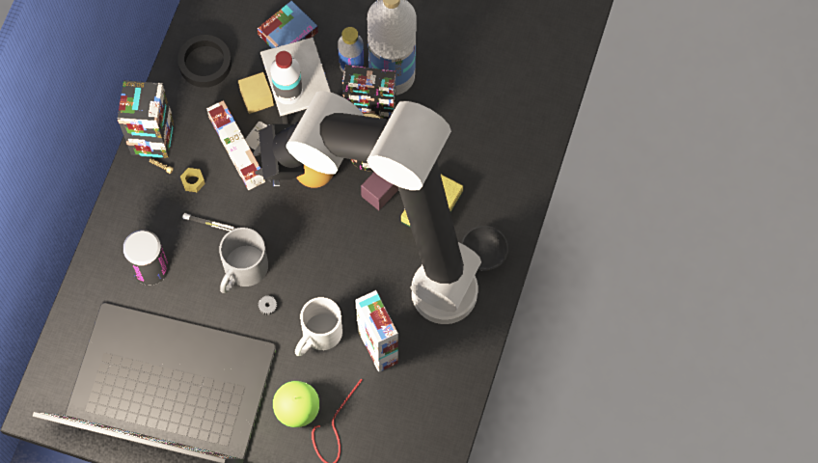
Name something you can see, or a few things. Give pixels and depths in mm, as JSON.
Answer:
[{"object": "bottle", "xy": [286, 78], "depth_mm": 3001}, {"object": "laptop", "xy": [169, 384], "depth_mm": 2981}]

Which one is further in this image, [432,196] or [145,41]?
[145,41]

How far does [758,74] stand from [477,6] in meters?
1.10

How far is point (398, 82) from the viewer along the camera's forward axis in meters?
3.15

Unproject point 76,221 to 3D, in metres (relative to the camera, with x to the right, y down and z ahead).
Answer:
(-0.734, -0.022, 3.689)

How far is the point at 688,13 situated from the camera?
13.599 ft

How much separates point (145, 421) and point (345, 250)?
479 mm

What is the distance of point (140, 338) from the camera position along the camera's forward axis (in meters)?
3.01

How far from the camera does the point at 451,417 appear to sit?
2976 millimetres

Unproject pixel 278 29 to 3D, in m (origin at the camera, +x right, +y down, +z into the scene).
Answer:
(-0.251, -0.389, 3.212)

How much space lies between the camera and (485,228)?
3078 millimetres

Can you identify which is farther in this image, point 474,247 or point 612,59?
point 612,59

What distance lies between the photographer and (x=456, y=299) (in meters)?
2.92

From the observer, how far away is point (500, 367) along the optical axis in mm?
3825

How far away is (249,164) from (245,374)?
1.298ft

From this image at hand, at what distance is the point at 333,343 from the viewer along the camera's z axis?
9.846 feet

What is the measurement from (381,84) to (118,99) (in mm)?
924

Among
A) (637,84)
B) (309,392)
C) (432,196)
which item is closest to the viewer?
(432,196)
